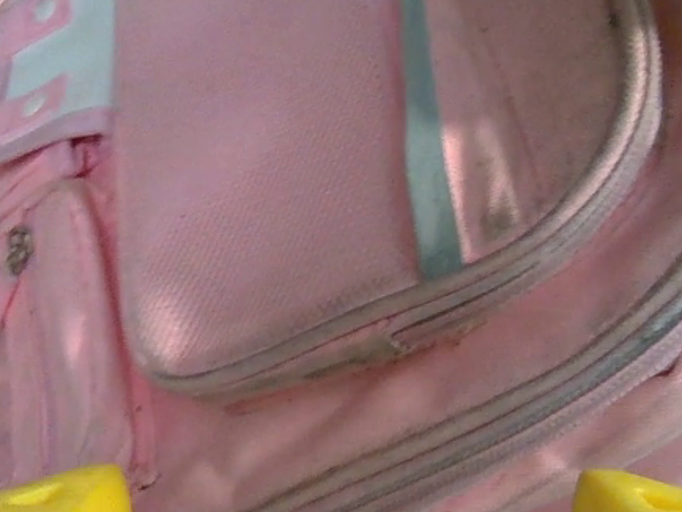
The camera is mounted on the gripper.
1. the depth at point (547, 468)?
Approximately 125 mm.
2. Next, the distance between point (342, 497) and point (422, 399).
Approximately 27 mm.
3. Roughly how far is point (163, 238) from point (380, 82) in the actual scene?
Approximately 74 mm.
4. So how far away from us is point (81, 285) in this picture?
Approximately 193 mm.
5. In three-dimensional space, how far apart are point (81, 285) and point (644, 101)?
Approximately 162 mm.
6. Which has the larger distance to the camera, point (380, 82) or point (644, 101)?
Point (380, 82).
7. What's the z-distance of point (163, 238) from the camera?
Approximately 175 mm.
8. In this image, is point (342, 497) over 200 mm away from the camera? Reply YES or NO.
NO.
